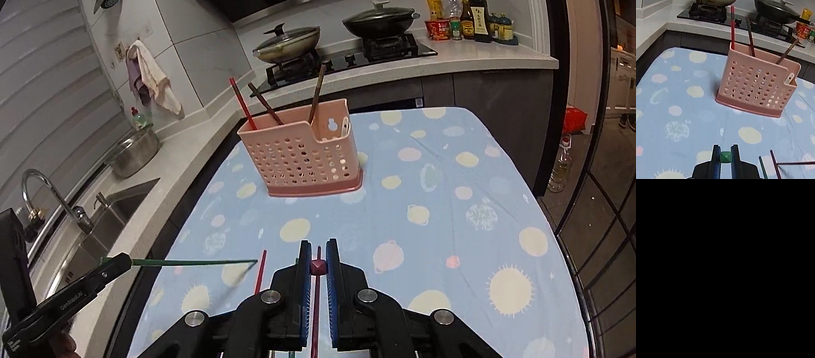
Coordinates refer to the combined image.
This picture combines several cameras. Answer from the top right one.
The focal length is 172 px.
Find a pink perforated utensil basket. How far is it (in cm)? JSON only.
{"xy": [757, 88], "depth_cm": 39.8}
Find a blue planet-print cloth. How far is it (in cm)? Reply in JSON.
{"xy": [675, 119], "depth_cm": 35.3}
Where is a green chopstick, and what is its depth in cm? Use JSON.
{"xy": [725, 156], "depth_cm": 11.9}
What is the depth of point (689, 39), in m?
0.787
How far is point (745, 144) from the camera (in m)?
0.356
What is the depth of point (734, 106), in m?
0.436
